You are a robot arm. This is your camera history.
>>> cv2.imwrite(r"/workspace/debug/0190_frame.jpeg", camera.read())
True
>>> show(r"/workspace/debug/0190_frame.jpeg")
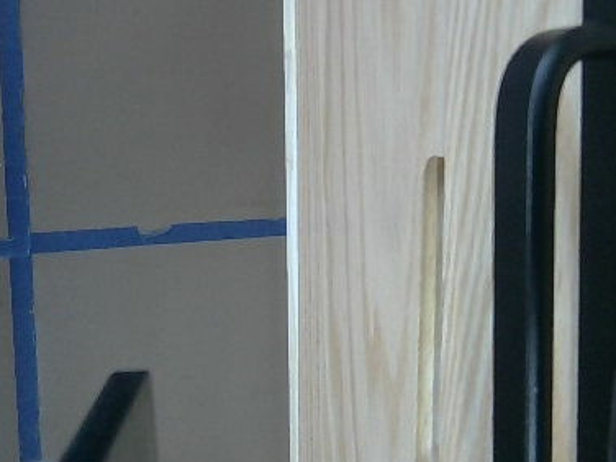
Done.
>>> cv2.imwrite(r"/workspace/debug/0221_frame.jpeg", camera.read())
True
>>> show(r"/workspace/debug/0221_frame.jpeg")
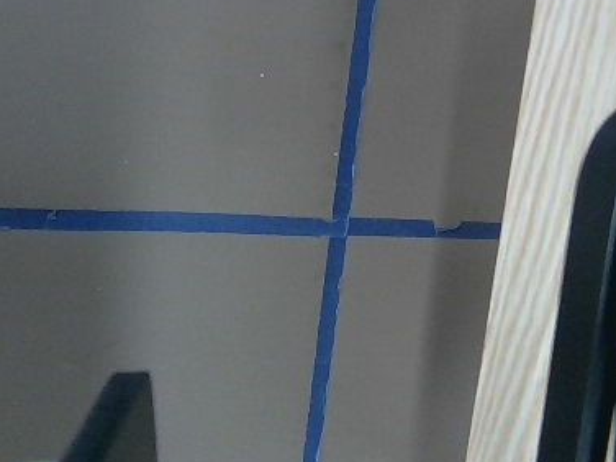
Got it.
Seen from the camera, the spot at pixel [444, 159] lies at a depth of 0.393 m.
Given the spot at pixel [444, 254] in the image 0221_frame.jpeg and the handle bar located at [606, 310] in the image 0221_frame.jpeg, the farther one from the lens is the spot at pixel [444, 254] in the image 0221_frame.jpeg.
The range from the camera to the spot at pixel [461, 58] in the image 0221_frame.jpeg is 0.381 m.
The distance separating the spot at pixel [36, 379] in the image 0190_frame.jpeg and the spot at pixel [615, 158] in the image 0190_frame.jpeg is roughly 0.291 m.
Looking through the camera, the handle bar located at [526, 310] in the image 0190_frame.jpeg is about 0.152 m away.
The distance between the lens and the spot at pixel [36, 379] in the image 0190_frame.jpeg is 0.364 m.
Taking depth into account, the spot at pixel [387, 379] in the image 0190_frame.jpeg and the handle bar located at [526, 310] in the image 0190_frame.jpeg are 0.151 m apart.
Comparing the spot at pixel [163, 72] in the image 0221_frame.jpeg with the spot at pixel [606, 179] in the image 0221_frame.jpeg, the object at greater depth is the spot at pixel [163, 72] in the image 0221_frame.jpeg.
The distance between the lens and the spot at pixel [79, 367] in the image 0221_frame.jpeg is 0.365 m.
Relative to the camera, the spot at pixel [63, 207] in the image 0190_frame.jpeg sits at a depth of 0.353 m.
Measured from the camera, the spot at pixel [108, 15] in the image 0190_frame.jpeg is 0.344 m away.
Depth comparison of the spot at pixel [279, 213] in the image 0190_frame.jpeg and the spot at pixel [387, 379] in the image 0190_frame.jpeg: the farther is the spot at pixel [279, 213] in the image 0190_frame.jpeg.
